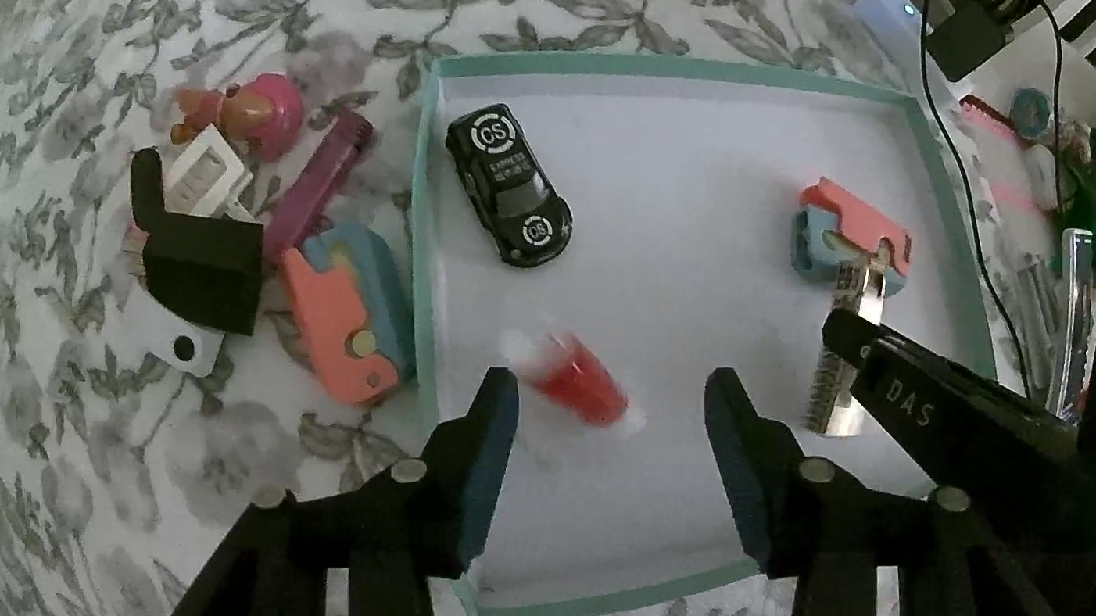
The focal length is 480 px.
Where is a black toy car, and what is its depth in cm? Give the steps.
Position in the image: (509, 186)
Endpoints: (467, 114), (551, 260)
Span in pixels = √((551 − 467)² + (260 − 114)²) = 168 px
True span ≈ 6.9 cm
Distance from the camera = focal length × true span / span in pixels = 480 × 6.9 / 168 = 19.7 cm
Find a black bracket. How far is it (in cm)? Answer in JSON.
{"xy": [200, 260], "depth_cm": 12.8}
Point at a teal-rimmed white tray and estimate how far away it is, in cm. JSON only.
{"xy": [657, 65], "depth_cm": 21.7}
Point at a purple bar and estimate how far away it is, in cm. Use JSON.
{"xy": [317, 186], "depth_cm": 18.3}
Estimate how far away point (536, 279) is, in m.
0.20
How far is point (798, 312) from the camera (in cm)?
21.8
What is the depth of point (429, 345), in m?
0.16
